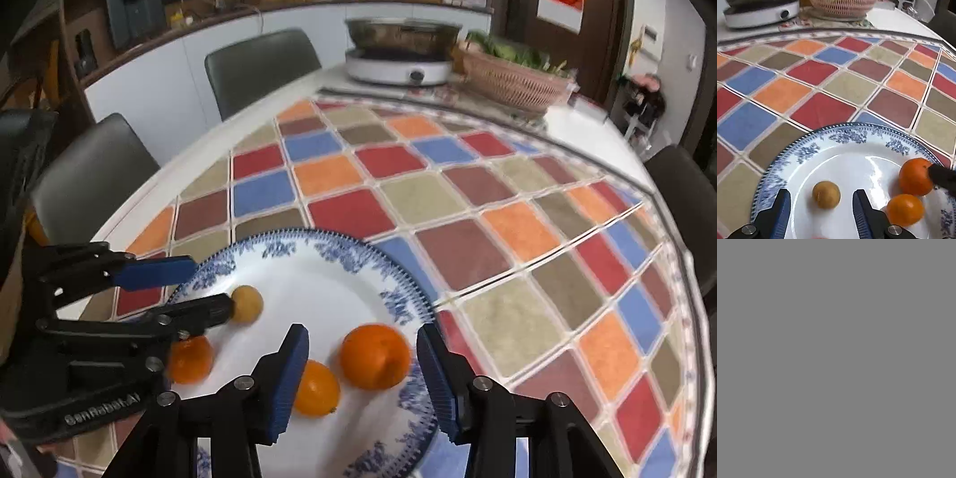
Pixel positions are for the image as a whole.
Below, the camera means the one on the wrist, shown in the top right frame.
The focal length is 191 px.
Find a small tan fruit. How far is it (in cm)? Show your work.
Location: (826, 194)
Edges: (826, 180), (826, 209)
Apparent span = 209 - 180 = 29 px
Physical span ≈ 2.7 cm
Depth = focal length * physical span / apparent span = 191 * 2.7 / 29 = 17.8 cm
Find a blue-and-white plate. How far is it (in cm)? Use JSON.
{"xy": [854, 137], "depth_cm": 21.7}
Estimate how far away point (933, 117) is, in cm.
25.9
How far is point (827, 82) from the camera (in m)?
0.29
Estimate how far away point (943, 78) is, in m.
0.33
